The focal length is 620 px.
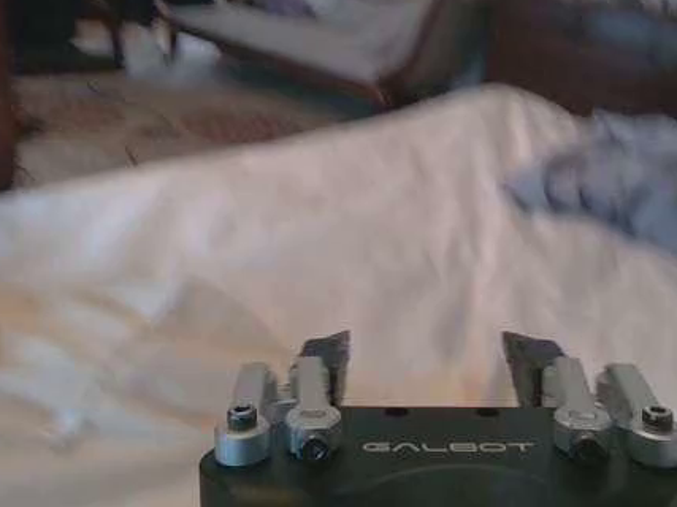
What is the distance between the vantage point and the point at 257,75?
12.635 ft

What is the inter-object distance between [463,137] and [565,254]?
0.436 m

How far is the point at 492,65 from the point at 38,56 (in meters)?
2.249

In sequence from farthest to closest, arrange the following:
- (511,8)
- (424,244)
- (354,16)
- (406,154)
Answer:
(354,16) → (511,8) → (406,154) → (424,244)

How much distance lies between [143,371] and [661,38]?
2.623m

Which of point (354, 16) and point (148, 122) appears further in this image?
point (354, 16)

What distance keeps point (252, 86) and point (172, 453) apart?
11.285 ft

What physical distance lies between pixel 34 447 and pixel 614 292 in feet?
1.739

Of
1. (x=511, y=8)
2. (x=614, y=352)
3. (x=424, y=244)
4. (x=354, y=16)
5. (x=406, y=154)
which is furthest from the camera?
(x=354, y=16)

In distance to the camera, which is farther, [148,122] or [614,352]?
[148,122]

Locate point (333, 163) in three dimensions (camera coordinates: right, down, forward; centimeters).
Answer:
(-0.5, -12.0, 82.6)

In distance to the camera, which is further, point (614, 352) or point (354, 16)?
point (354, 16)

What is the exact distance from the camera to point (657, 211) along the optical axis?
76.3cm

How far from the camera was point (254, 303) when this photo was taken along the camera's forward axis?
0.512 meters

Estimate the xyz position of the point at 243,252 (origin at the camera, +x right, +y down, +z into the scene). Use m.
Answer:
(-0.086, -0.002, 0.579)

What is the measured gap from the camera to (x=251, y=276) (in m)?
0.544

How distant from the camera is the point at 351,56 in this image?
2.990 m

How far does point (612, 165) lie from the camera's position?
31.25 inches

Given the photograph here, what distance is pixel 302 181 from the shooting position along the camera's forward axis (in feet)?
2.461

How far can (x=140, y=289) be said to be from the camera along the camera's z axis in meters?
0.515

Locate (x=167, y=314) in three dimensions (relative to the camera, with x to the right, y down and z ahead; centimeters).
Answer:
(-12.5, 4.4, 47.5)

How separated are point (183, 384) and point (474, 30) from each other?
2.987 m

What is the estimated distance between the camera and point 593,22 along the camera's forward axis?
8.230 ft
